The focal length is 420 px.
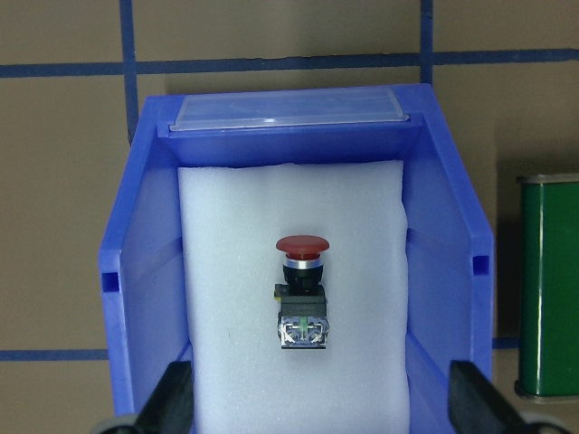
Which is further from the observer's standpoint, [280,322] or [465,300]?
[280,322]

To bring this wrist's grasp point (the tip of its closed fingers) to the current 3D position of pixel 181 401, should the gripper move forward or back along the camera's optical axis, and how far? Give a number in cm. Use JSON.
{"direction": "back", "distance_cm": 2.9}

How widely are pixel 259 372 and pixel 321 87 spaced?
0.767 feet

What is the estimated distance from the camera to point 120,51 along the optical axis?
0.334m

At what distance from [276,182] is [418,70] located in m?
0.147

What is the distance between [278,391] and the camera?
33.6cm

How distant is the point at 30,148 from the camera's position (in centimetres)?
34.2

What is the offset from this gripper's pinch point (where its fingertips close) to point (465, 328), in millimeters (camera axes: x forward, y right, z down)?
(66, 81, 2)

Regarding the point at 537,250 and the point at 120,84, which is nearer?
the point at 537,250

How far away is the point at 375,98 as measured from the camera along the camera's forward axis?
287mm

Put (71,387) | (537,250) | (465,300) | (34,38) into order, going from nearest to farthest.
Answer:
(465,300) → (537,250) → (34,38) → (71,387)

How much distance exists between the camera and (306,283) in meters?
0.295

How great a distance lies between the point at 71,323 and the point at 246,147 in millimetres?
220

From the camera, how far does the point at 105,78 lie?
1.102 feet

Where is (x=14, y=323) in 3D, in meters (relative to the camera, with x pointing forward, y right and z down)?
(0.359, -0.238, 0.090)

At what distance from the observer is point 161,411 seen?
0.113m

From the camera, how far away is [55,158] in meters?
0.343

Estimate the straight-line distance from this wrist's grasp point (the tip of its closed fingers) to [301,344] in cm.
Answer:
14.5

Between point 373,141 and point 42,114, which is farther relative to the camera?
point 42,114

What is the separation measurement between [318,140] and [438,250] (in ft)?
0.352

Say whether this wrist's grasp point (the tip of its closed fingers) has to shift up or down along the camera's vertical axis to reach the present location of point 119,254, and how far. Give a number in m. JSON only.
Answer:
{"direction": "up", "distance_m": 0.039}

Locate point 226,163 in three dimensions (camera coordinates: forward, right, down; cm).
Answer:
(31.5, -4.9, -4.2)

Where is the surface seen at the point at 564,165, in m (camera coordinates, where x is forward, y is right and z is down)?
(0.347, 0.227, -0.045)

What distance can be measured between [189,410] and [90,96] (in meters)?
0.286

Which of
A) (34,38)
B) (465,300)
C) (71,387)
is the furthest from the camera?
(71,387)

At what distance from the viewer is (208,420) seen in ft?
1.106

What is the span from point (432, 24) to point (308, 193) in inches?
6.65
